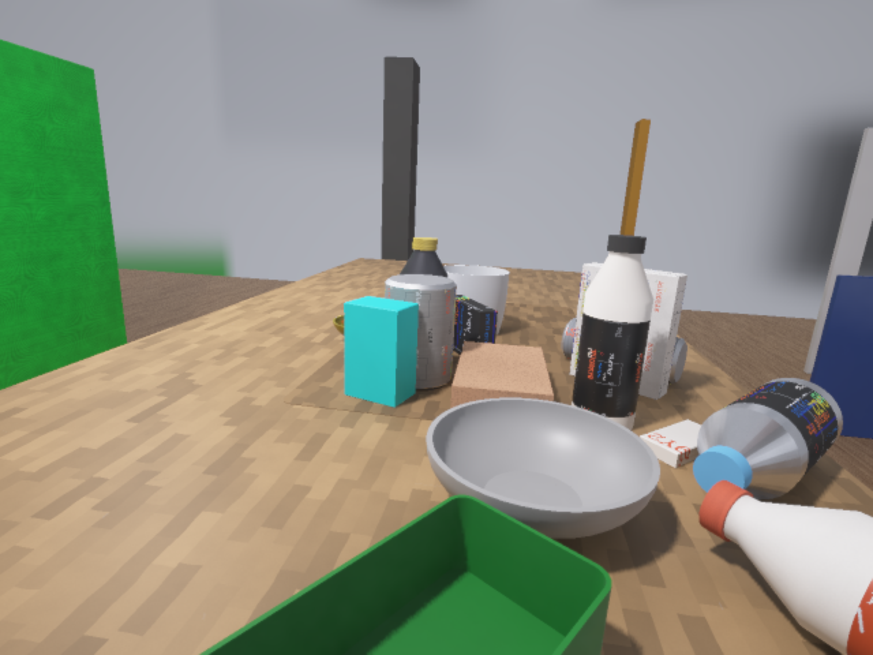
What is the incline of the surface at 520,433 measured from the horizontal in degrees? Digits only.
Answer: 45
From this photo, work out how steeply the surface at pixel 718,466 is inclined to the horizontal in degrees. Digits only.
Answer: 90
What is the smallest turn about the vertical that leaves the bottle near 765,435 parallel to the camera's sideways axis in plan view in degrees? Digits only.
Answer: 40
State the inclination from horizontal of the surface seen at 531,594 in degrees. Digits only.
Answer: 90
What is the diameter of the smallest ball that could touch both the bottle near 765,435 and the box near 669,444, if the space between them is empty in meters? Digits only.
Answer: 0.007
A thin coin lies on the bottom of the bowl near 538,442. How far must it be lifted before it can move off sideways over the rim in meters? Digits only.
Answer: 0.040
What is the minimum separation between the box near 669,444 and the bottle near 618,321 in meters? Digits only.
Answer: 0.024
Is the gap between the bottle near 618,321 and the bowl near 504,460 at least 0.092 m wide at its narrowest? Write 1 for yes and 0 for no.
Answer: 0
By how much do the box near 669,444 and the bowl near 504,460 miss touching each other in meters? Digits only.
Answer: 0.062
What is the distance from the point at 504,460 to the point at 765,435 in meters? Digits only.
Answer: 0.171
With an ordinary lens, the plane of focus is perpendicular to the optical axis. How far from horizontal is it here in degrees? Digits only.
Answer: 75
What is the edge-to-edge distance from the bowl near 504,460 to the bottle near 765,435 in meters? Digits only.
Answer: 0.032
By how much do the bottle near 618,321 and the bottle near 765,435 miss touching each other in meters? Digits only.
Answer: 0.065
